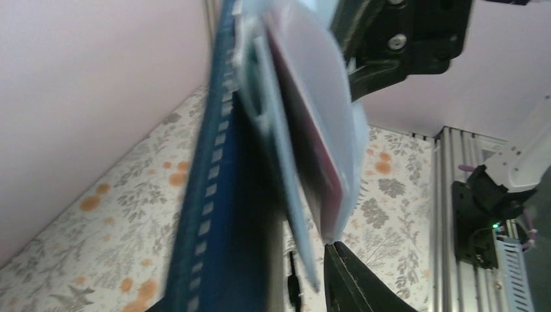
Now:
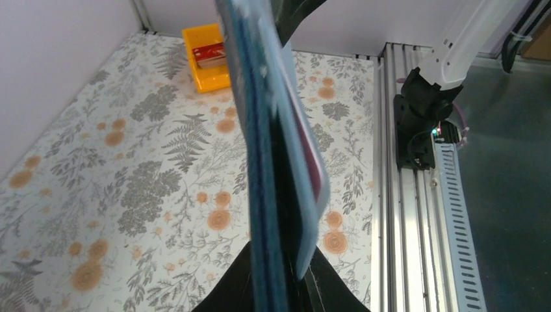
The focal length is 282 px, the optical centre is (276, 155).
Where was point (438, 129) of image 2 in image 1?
[500, 224]
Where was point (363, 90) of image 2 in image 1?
[420, 171]
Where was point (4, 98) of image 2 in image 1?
[98, 130]
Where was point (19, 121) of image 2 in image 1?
[101, 150]
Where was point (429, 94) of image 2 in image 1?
[495, 192]
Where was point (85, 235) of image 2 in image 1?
[137, 272]
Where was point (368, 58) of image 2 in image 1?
[424, 138]
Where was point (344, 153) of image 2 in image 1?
[398, 234]
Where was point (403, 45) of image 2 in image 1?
[461, 130]
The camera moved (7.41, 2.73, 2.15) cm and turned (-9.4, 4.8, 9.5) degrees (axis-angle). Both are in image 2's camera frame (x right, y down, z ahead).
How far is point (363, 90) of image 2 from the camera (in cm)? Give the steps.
Match in image 1: (420, 171)
Lens distortion: small
Corrected for the turn = (420, 171) rotated by (9.4, -4.8, -9.5) degrees = (390, 104)
Shift in x = 390 - 363 = 27 px
Pixels from centre = 390 - 276 = 114 px
Depth = (focal length * move right - pixels from centre * move ahead) / shift = (282 * 7.41 - 114 * 2.15) / 27 = (2089.62 - 245.1) / 27 = 1844.52 / 27 = 68.3 cm
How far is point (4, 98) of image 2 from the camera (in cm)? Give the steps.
Match in image 1: (98, 130)
Lens distortion: small
Corrected for the turn = (98, 130) rotated by (9.4, -4.8, -9.5) degrees = (53, 114)
Shift in x = 53 - 4 = 49 px
Pixels from centre = 53 - 276 = -223 px
Depth = (focal length * move right - pixels from centre * move ahead) / shift = (282 * 7.41 - (-223) * 2.15) / 49 = (2089.62 - (-479.45)) / 49 = 2569.07 / 49 = 52.4 cm
